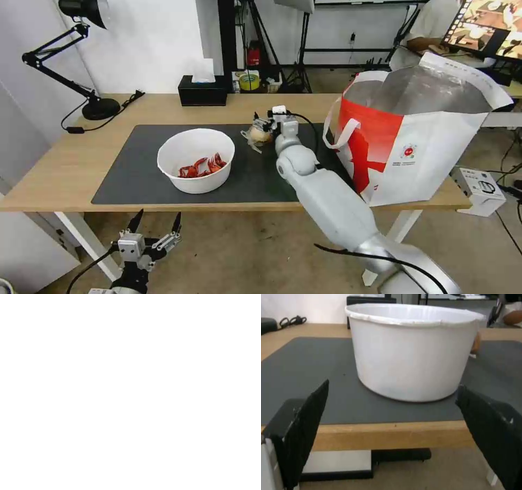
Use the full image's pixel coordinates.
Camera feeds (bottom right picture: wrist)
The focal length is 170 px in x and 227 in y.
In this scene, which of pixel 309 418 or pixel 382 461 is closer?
pixel 309 418

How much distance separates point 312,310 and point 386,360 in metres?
0.688

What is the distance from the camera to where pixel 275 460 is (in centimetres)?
7.4

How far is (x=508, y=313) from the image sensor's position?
1.857m

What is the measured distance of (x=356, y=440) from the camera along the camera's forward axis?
0.706 ft

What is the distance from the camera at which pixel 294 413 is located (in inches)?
3.46

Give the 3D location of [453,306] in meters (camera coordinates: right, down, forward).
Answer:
(1.076, -1.113, 2.971)

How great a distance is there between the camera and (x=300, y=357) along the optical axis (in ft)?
1.290

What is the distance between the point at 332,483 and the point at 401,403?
1.027 meters

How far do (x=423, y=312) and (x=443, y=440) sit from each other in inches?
9.74

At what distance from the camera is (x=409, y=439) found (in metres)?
0.224

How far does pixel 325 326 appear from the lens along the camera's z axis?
715mm

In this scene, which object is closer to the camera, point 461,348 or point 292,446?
point 292,446

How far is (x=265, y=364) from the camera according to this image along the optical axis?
0.345 m

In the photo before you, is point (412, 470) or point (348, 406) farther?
point (412, 470)

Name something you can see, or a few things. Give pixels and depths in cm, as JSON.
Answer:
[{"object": "bowl", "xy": [413, 350], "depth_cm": 23.2}]

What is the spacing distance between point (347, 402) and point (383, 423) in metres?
0.068

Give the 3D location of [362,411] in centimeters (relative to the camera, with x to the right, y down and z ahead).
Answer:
(-4.3, 2.1, 24.3)
